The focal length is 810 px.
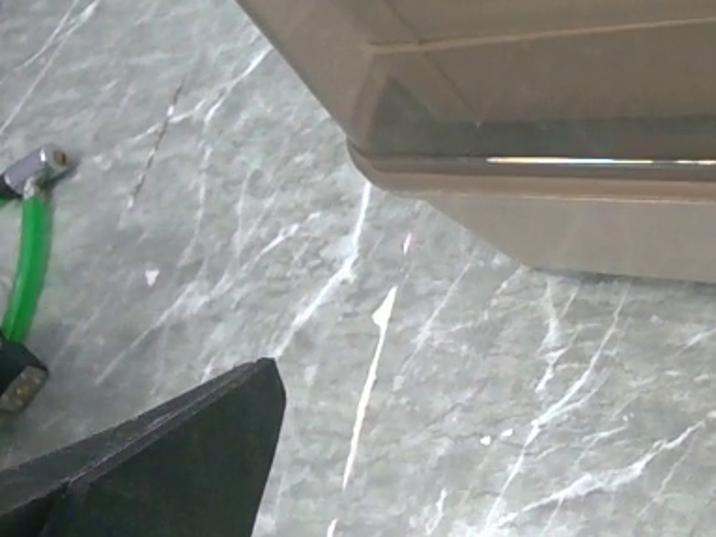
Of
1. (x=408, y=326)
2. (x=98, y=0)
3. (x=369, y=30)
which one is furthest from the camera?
(x=98, y=0)

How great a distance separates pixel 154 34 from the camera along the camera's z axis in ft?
2.112

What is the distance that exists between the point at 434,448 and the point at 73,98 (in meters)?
0.439

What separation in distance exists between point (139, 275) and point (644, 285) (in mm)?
321

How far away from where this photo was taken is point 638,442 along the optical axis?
31.0 cm

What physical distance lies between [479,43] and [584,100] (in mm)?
36

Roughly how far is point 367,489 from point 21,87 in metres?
0.500

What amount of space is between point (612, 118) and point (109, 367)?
36.6 cm

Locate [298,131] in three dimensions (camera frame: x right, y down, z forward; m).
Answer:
(-0.033, -0.082, 0.507)

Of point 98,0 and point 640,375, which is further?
point 98,0

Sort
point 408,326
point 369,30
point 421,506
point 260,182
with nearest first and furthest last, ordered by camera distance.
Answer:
point 369,30 < point 421,506 < point 408,326 < point 260,182

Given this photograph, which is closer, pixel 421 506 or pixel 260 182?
pixel 421 506

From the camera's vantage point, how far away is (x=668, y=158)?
23.3 cm

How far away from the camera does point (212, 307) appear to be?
48.7 centimetres

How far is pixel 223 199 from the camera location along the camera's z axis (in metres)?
0.521

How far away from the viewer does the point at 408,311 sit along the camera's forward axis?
1.329 feet

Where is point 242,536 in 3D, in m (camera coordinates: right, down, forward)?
(-0.018, 0.044, 0.138)

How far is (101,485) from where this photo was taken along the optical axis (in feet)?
0.323

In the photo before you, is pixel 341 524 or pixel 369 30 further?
pixel 341 524

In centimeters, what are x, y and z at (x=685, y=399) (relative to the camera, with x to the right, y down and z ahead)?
(13.0, 5.3, 30.5)

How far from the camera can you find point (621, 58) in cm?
21.4

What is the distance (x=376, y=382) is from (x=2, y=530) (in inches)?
12.56

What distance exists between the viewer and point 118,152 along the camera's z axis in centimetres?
60.3
